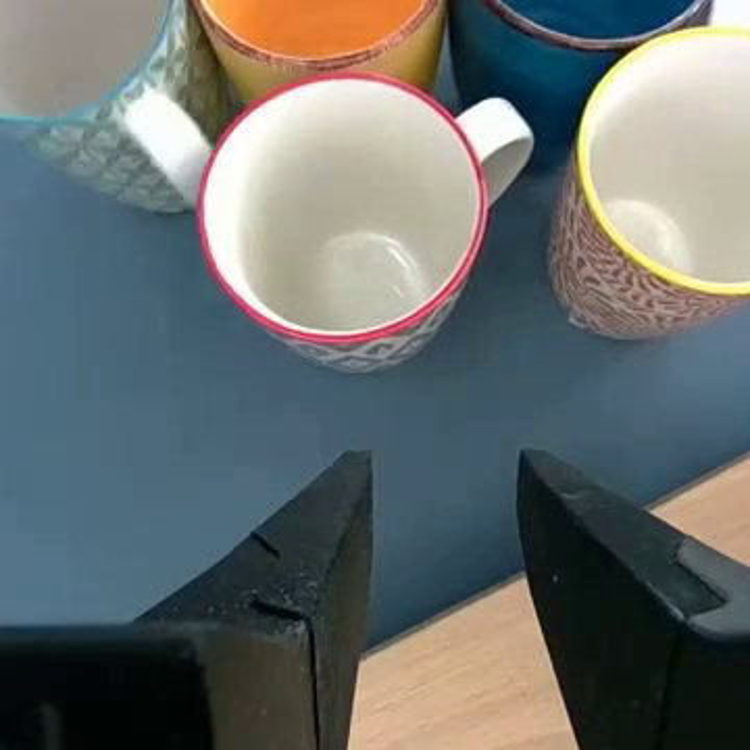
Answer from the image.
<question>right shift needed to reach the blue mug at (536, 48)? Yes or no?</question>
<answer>yes</answer>
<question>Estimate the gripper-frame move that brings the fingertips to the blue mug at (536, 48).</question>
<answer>1.3 in to the right, then 3.1 in up, then 5.7 in forward</answer>
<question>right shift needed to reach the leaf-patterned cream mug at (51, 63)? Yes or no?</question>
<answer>no</answer>
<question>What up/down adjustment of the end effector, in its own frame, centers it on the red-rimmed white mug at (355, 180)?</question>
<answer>1.4 in up</answer>
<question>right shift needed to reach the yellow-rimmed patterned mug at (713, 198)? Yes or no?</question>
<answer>yes</answer>
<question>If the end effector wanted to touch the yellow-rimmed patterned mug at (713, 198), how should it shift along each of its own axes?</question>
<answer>4.3 in to the right, then 1.1 in up, then 6.8 in forward</answer>
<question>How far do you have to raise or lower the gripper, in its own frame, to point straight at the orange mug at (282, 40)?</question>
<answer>3.2 in up</answer>
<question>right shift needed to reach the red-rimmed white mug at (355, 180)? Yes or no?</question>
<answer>no</answer>
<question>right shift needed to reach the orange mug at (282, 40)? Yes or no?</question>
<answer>no</answer>
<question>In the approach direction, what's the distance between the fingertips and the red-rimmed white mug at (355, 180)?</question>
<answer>6.6 in</answer>
